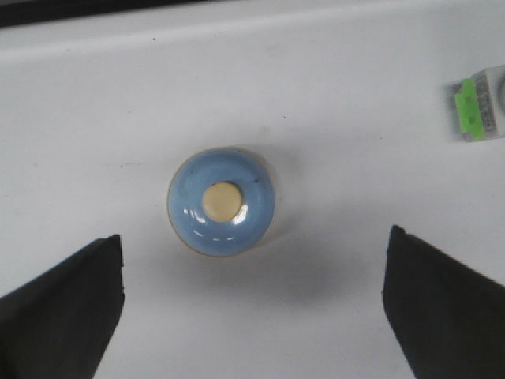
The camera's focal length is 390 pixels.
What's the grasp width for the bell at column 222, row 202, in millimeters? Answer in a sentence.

The bell at column 222, row 202 has a width of 58 millimeters.

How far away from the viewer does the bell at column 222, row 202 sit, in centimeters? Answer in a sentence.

The depth of the bell at column 222, row 202 is 19.8 centimeters.

